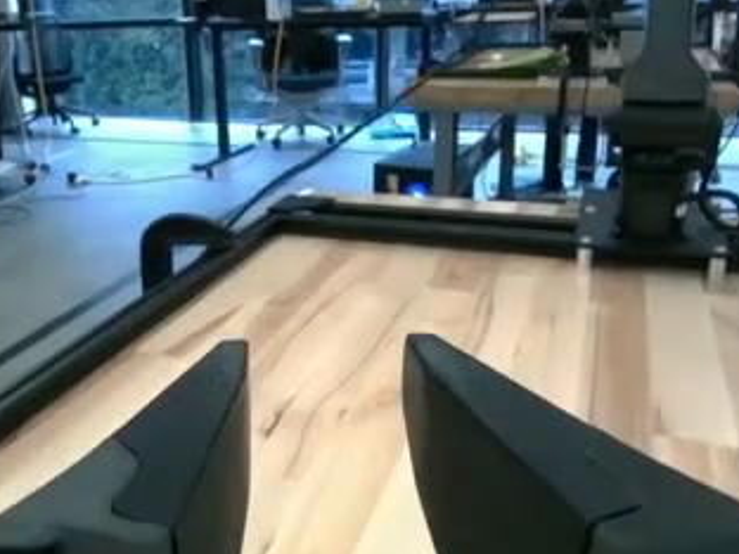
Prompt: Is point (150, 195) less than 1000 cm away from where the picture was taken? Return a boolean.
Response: true

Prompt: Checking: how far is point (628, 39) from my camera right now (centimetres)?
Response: 197.6 cm

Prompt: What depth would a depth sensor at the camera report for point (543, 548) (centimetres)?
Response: 6.9 cm

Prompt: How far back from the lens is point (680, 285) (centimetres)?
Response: 70.2 cm

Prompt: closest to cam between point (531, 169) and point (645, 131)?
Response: point (645, 131)

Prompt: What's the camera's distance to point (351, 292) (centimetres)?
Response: 67.6 cm

